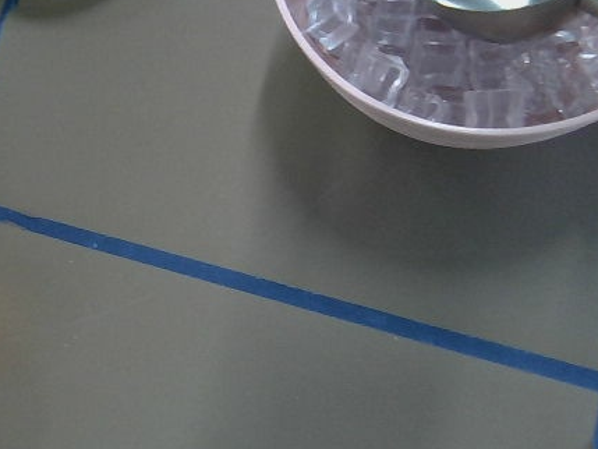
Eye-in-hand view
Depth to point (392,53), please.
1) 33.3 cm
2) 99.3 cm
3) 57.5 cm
1)
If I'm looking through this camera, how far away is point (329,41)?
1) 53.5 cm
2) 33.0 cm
2)
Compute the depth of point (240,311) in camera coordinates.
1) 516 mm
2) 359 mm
2)
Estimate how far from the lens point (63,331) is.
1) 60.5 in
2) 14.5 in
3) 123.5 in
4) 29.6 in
2)
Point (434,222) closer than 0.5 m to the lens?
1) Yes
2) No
1)
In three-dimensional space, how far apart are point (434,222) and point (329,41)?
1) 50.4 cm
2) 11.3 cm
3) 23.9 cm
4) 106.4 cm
2)
